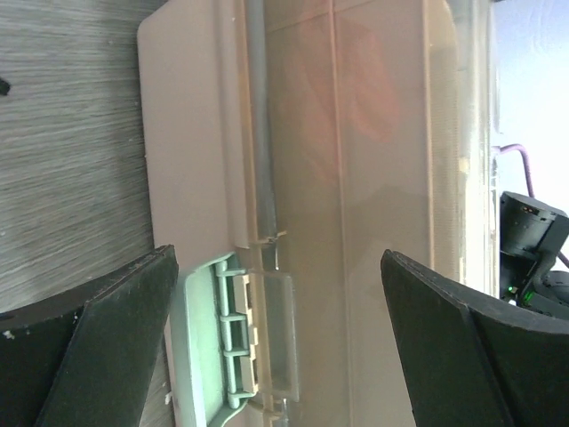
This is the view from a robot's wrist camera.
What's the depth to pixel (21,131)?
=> approximately 18.9 centimeters
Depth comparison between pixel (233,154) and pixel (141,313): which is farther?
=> pixel (233,154)
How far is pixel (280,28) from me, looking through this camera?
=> approximately 18.0 centimeters
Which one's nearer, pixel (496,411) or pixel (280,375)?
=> pixel (496,411)
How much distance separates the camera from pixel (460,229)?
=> approximately 15.9 centimeters
